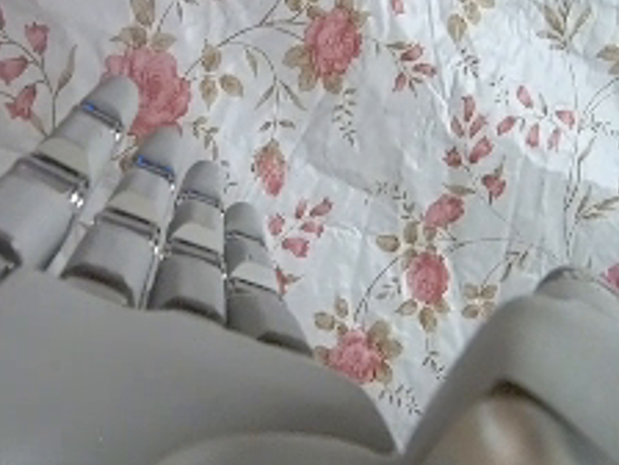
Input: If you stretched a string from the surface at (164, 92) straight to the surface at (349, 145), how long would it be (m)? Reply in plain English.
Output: Just about 0.181 metres.
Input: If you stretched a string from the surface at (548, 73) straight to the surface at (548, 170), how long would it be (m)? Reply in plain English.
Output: Just about 0.091 metres.
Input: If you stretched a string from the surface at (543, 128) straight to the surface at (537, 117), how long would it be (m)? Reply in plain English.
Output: Just about 0.012 metres.
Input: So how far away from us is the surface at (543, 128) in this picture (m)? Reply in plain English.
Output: Around 0.645 metres.
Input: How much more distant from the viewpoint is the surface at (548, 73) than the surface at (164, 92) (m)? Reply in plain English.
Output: Roughly 0.122 metres.
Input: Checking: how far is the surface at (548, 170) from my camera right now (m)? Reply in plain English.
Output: The camera is 0.653 metres from the surface at (548, 170).
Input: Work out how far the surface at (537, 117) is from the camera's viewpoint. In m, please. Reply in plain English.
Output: I'd estimate 0.641 metres.
